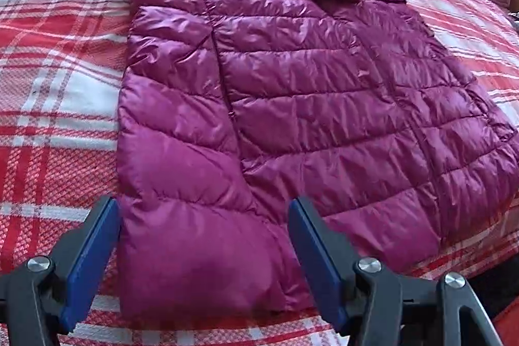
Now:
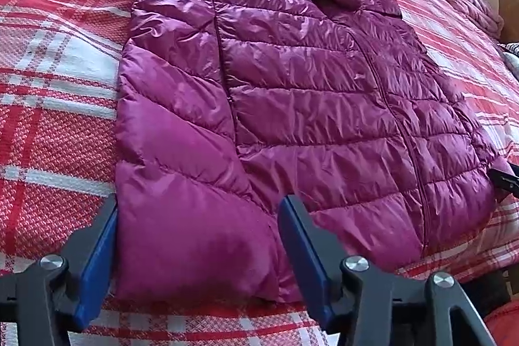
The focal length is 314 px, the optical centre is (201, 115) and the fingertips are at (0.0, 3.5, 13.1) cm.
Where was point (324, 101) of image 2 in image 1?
[327, 104]
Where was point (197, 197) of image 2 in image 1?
[196, 221]
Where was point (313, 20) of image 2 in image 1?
[312, 20]
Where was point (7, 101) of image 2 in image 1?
[17, 142]
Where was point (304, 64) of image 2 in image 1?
[304, 69]
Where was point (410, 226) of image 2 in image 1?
[424, 220]
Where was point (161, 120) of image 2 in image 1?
[160, 148]
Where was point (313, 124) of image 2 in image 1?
[318, 129]
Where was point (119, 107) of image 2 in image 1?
[119, 140]
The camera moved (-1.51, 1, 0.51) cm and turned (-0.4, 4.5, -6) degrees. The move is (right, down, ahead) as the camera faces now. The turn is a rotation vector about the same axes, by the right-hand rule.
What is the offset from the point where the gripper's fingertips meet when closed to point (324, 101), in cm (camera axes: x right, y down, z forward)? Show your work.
Same point in image 1: (327, 104)
Lens distortion: small
Without the rotation = (327, 104) rotated by (0.4, -4.5, 6) degrees = (300, 114)
Parallax in x = 300 - 324 = -24 px
Pixels from centre = 300 - 201 = 99 px
Depth = (focal length * move right - pixels from centre * move ahead) / parallax = (314 * (-1.51) - 99 * 0.51) / (-24) = (-474.14 - 50.49) / (-24) = -524.63 / (-24) = 21.9 cm
Right of the camera ~ 9.0 cm
Down from the camera ~ -1.0 cm
Offset = (right, down, depth) - fingertips = (9.0, -1.0, 21.9) - (0.0, 3.5, 13.1) = (9.0, -4.5, 8.8) cm
Would the fingertips close on that exact spot? no
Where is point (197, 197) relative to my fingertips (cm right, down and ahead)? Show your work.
Same point in image 1: (196, 221)
Lens distortion: small
Without the rotation = (196, 221) rotated by (0.4, -4.5, 6) degrees = (160, 217)
Parallax in x = 160 - 197 = -37 px
Pixels from centre = 160 - 201 = -41 px
Depth = (focal length * move right - pixels from centre * move ahead) / parallax = (314 * (-1.51) - (-41) * 0.51) / (-37) = (-474.14 - (-20.91)) / (-37) = -453.23 / (-37) = 12.2 cm
Right of the camera = (x - centre x) * depth / focal length = (197 - 201) * 12.2 / 314 = -0.2 cm
Down from the camera = (y - centre y) * depth / focal length = (197 - 115) * 12.2 / 314 = 3.2 cm
Offset = (right, down, depth) - fingertips = (-0.2, 3.2, 12.2) - (0.0, 3.5, 13.1) = (-0.2, -0.3, -0.9) cm
Would the fingertips close on that exact spot? yes
